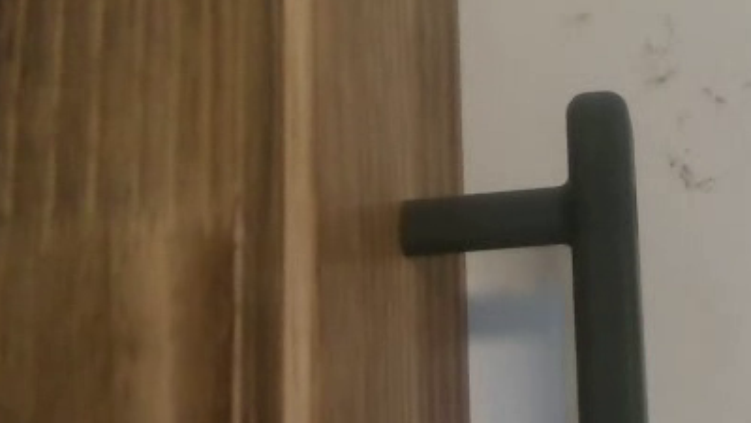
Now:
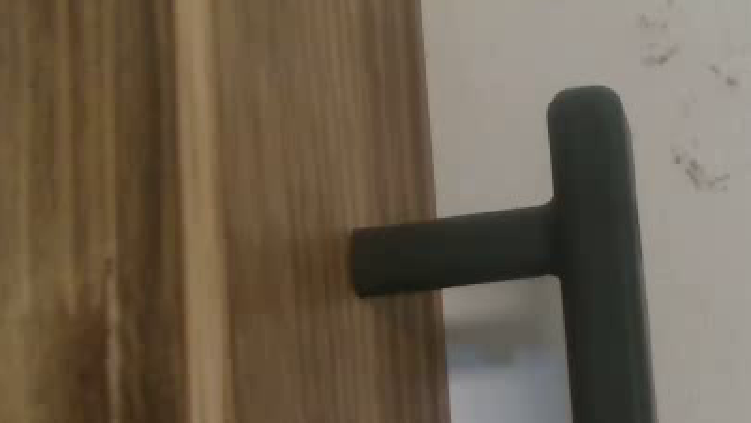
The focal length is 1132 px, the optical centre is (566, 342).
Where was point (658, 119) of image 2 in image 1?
[656, 129]
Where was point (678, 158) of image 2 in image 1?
[673, 163]
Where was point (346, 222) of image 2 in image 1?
[399, 194]
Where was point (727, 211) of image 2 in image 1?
[712, 208]
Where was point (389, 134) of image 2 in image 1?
[431, 129]
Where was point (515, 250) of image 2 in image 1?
[536, 220]
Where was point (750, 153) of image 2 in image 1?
[733, 160]
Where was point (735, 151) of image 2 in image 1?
[720, 158]
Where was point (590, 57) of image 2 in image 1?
[601, 75]
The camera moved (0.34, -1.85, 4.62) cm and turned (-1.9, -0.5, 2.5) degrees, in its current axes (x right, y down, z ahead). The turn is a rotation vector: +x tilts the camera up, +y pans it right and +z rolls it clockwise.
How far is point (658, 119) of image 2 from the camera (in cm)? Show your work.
Same point in image 1: (656, 129)
Lens distortion: small
Without the rotation = (656, 129) rotated by (1.9, 0.5, -2.5) degrees = (656, 86)
Disparity in y = 86 - 119 = -33 px
Pixels from centre = 86 - 342 = -256 px
Depth = (focal length * move down - pixels from centre * move ahead) / disparity = (1132 * (-1.85) - (-256) * 4.62) / (-33) = (-2094.2 - (-1182.72)) / (-33) = -911.48 / (-33) = 27.6 cm
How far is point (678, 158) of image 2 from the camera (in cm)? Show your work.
Same point in image 1: (673, 163)
Lens distortion: small
Without the rotation = (673, 163) rotated by (1.9, 0.5, -2.5) degrees = (675, 119)
Disparity in y = 119 - 158 = -39 px
Pixels from centre = 119 - 342 = -223 px
Depth = (focal length * move down - pixels from centre * move ahead) / disparity = (1132 * (-1.85) - (-223) * 4.62) / (-39) = (-2094.2 - (-1030.26)) / (-39) = -1063.94 / (-39) = 27.3 cm
